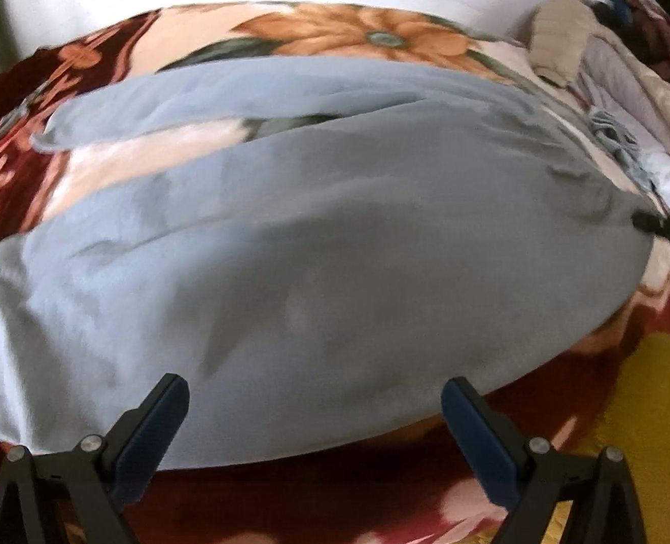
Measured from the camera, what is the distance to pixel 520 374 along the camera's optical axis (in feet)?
0.51

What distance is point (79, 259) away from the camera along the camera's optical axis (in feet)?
0.46

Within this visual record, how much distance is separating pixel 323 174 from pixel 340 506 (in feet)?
0.60

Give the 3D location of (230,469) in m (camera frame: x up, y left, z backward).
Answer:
(-0.087, 0.045, -0.112)

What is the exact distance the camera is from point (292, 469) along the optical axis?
0.12m

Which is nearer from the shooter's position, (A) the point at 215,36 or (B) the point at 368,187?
(B) the point at 368,187

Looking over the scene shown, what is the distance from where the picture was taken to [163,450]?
3.03 inches

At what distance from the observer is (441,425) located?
0.14 meters

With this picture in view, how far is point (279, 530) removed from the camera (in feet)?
0.34

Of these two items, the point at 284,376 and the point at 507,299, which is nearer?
the point at 284,376

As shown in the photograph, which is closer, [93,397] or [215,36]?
[93,397]

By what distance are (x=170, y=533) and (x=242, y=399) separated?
80 mm

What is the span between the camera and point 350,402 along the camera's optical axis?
5.31 inches

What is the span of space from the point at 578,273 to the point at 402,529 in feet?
0.76

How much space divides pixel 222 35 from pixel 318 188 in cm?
42.5

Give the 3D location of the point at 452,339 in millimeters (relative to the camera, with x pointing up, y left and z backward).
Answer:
(-36, -64, -158)

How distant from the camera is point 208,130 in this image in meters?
0.21

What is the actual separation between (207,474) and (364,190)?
17.3 cm

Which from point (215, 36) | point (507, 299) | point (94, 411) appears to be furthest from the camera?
point (215, 36)

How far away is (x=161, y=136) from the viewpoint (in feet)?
0.68

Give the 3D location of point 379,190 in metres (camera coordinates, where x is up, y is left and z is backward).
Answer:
(0.050, -0.028, -0.185)

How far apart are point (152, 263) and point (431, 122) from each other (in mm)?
219

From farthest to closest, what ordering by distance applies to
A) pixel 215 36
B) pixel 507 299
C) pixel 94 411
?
1. pixel 215 36
2. pixel 507 299
3. pixel 94 411
